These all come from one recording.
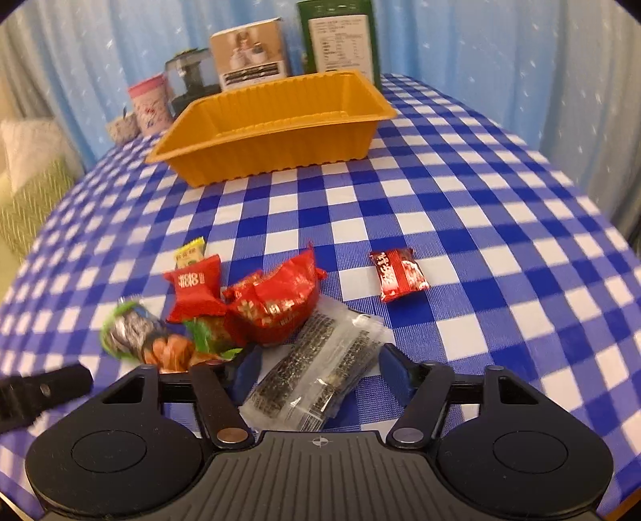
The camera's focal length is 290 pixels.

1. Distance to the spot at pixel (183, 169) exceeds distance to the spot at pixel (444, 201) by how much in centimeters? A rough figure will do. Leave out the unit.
4
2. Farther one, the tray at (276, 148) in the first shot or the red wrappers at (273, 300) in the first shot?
tray
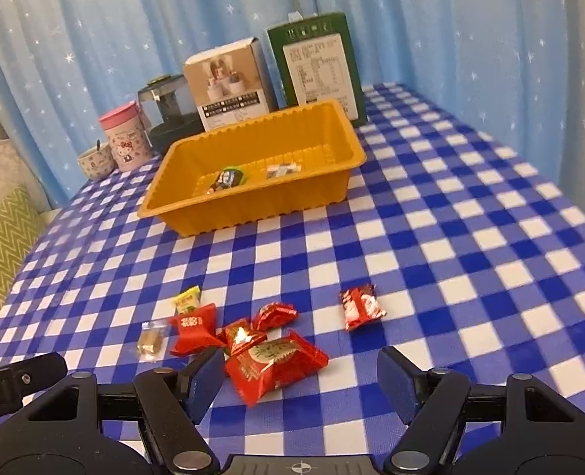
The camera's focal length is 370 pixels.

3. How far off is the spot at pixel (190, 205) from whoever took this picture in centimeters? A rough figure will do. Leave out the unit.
41
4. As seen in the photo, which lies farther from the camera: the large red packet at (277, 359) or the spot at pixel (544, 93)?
spot at pixel (544, 93)
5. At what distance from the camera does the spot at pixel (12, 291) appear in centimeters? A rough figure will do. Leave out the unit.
49
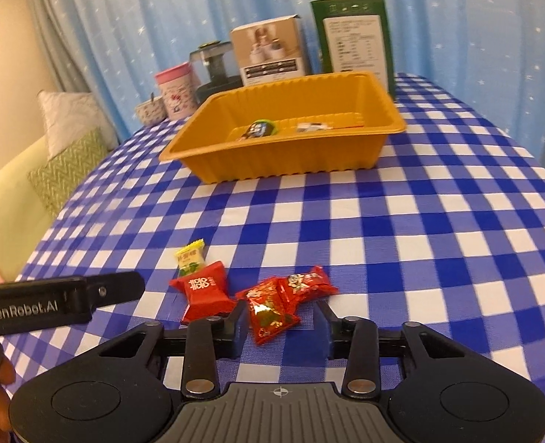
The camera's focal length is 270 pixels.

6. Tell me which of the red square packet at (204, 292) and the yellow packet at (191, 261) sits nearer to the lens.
red square packet
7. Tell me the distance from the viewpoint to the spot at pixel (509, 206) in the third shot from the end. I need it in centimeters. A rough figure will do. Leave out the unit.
24
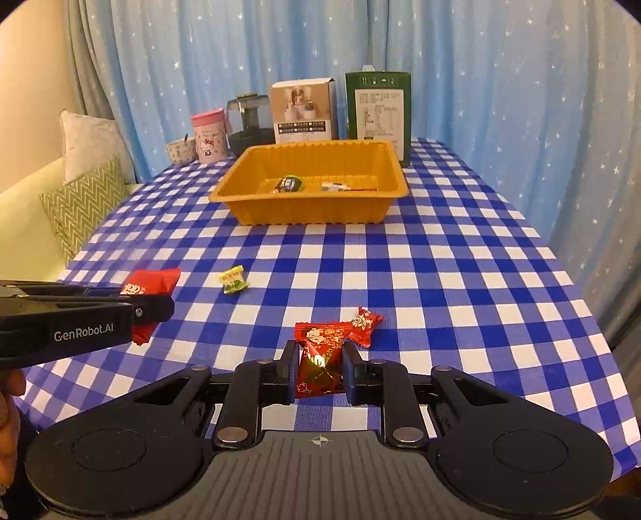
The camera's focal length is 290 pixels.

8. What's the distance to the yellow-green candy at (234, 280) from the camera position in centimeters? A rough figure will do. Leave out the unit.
33
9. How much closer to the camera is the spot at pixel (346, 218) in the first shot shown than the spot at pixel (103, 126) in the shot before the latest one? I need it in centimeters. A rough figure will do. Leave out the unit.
92
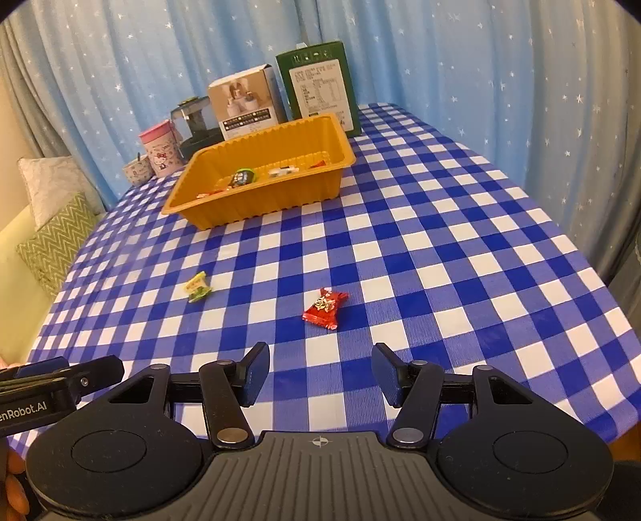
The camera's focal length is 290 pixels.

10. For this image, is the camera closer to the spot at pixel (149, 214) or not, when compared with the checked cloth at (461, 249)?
no
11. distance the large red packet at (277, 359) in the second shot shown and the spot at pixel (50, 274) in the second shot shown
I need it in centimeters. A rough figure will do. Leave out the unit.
45
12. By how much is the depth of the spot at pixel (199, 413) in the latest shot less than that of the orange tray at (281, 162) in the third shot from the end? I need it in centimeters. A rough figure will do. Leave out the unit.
9
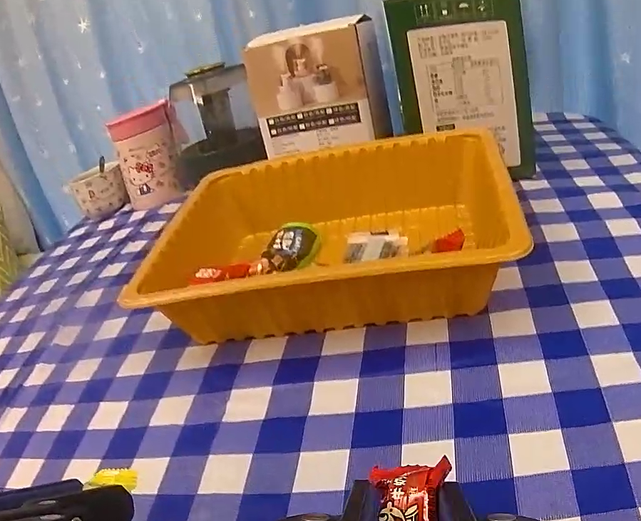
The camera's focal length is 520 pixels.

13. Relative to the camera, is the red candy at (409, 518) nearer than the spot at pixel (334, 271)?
yes
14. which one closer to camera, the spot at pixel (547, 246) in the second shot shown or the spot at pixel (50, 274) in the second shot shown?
spot at pixel (547, 246) in the second shot shown
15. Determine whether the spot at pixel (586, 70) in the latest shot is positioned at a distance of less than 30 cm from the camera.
no
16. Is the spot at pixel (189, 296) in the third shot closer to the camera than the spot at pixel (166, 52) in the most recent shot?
yes
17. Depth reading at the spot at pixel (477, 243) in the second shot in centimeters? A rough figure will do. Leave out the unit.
33
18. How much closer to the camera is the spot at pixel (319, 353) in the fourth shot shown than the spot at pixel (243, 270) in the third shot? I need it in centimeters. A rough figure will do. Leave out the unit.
9
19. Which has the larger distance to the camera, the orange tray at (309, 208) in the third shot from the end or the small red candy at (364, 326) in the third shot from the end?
orange tray
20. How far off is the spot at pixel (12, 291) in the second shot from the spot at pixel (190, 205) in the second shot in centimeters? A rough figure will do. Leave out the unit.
38
